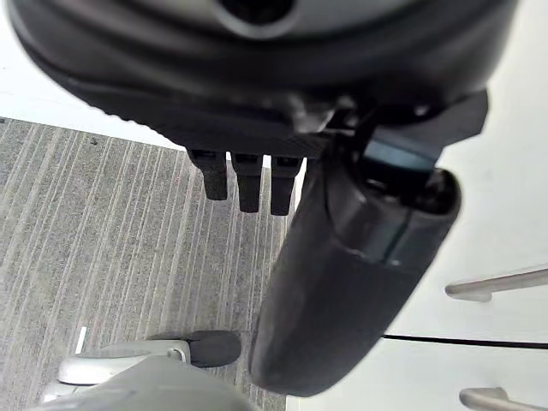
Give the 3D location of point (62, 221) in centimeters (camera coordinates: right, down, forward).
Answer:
(-50.1, 1.5, 58.5)

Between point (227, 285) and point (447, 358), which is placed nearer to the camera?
point (447, 358)

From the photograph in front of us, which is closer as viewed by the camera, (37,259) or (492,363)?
(492,363)

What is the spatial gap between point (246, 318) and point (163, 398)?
50.5cm

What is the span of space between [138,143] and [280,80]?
76.3cm

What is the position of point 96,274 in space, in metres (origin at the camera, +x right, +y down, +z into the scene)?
(-0.414, 0.130, 0.569)

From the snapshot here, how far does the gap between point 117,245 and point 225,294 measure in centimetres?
27.1

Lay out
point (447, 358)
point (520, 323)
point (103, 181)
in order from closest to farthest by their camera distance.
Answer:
point (520, 323)
point (447, 358)
point (103, 181)

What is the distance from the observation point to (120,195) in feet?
2.077

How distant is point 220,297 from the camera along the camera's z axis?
0.611 metres

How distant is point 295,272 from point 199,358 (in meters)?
0.596

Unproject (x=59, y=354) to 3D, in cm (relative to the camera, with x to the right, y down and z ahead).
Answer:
(-44.8, 27.6, 51.1)

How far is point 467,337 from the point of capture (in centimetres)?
17.2

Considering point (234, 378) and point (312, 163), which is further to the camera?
point (234, 378)

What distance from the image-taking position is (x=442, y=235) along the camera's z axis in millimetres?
50

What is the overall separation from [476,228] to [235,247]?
1.827 feet

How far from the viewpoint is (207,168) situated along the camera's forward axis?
126 mm

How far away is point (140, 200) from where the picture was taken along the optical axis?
0.641m

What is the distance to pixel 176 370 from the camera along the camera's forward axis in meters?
0.174

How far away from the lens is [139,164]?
66.8 cm

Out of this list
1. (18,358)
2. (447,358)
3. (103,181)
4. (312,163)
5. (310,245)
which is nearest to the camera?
(310,245)

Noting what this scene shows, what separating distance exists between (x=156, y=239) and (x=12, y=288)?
283mm

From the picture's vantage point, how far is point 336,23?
0.040 m
